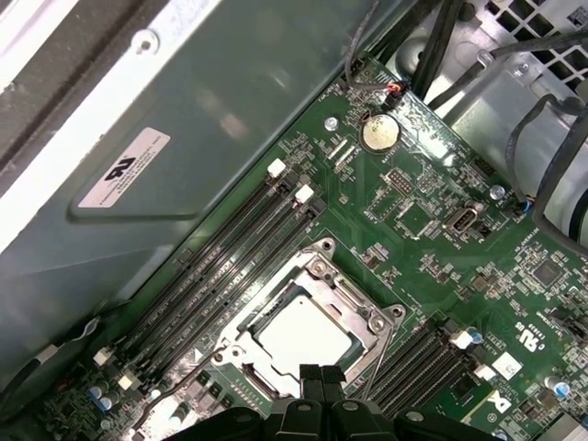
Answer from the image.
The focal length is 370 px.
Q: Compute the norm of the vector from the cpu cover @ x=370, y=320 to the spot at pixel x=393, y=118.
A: Around 11.5cm.
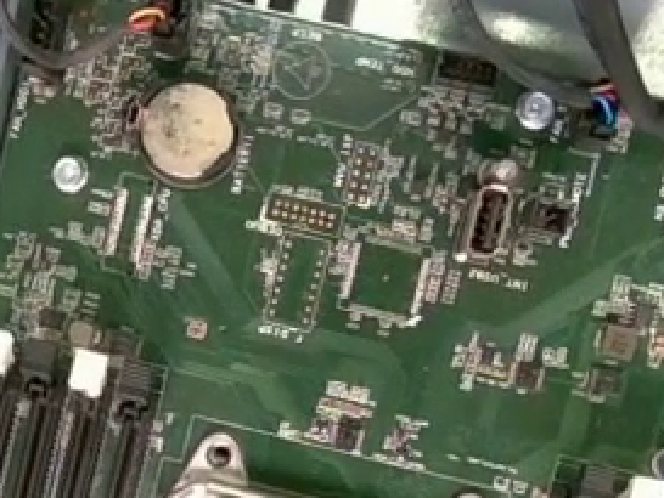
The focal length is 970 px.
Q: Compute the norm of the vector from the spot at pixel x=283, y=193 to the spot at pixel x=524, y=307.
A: Around 5.7cm.
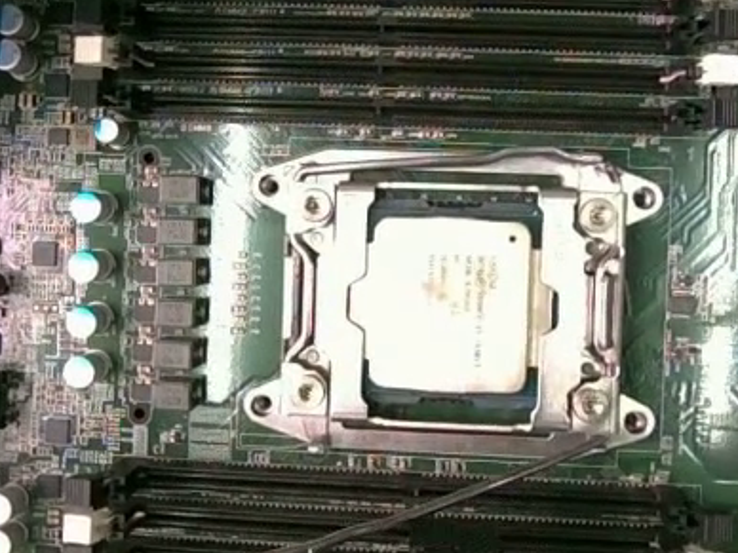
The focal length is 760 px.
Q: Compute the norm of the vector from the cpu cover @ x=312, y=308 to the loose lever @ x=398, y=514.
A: Around 5.4cm.
